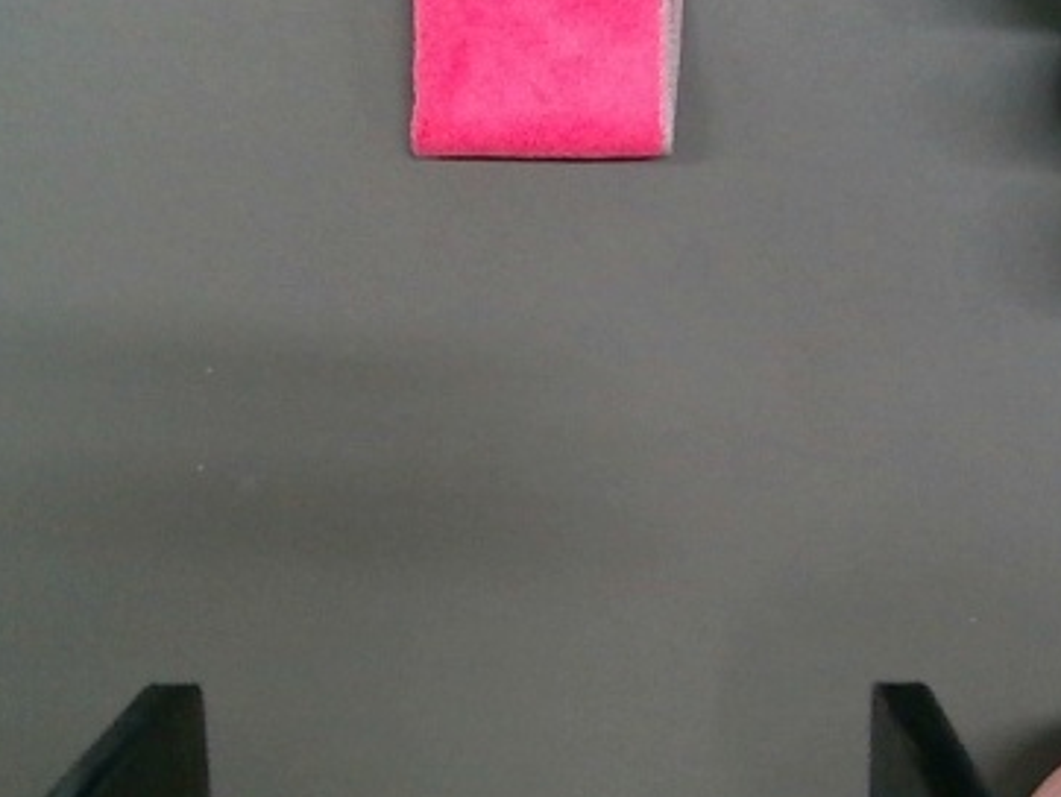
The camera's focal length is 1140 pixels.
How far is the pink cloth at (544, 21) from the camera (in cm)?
51.5
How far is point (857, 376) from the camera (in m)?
0.560
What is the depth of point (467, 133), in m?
0.522
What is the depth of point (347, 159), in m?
0.547
